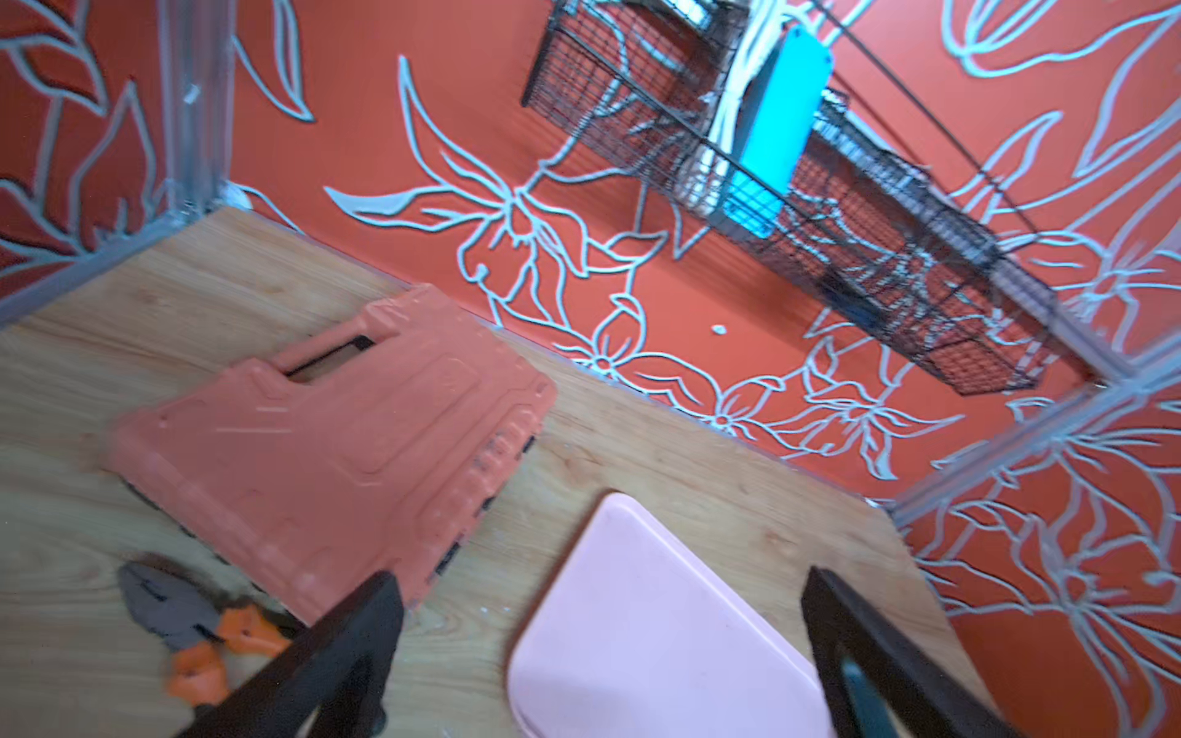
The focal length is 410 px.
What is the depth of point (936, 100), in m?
0.422
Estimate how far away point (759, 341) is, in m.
0.605
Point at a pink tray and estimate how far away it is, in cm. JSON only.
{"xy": [646, 652], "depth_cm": 35.9}
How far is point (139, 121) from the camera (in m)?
0.359
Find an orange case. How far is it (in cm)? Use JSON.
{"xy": [338, 478], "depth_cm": 27.1}
